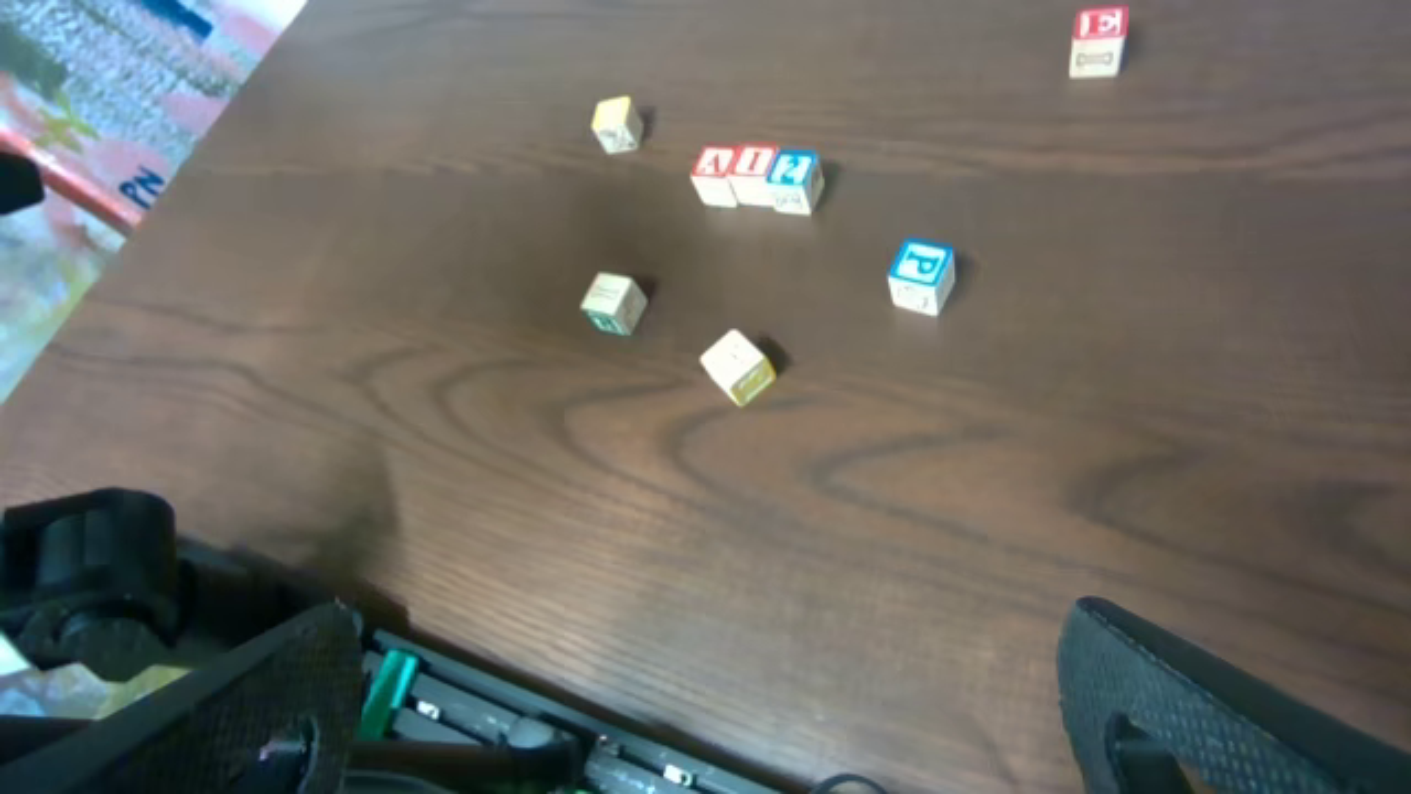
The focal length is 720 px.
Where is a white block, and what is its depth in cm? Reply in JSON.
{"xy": [614, 301], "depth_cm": 49.1}
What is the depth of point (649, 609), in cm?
41.3
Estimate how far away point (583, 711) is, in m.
0.40
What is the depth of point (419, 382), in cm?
56.4
